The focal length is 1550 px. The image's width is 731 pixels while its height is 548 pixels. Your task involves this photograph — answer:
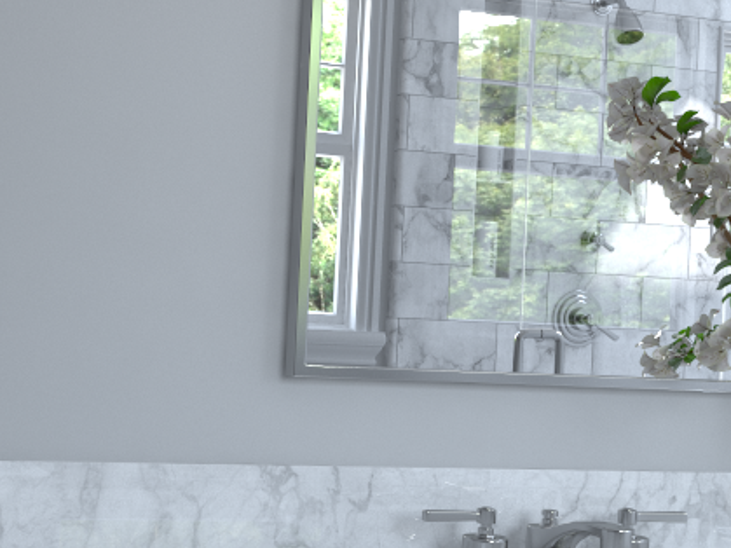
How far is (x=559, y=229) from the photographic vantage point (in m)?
2.10

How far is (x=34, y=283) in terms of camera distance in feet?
6.09

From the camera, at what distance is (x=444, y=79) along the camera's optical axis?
80.2 inches

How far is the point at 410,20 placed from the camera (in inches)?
79.5

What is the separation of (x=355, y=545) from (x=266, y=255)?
1.28 feet

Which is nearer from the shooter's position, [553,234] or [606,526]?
[606,526]

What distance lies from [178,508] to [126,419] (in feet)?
0.42

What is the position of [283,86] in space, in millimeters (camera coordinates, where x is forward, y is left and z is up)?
(1980, 106, 240)

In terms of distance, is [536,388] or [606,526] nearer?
[606,526]

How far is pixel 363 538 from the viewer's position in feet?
6.55

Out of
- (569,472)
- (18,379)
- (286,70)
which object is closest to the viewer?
(18,379)

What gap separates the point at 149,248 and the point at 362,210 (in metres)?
0.28

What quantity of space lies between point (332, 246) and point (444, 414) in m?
0.28

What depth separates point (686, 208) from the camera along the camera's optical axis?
2.17m

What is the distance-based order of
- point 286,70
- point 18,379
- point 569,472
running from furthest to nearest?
point 569,472 > point 286,70 > point 18,379

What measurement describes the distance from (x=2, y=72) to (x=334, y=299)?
19.8 inches

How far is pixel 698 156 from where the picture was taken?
2.18 metres

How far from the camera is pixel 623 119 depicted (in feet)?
7.01

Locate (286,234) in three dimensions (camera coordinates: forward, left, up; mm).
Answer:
(1981, 101, 50)

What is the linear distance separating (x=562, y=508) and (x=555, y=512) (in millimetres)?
85

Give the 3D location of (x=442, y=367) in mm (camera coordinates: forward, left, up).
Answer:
(2033, -99, -122)

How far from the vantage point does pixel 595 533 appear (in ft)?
6.21
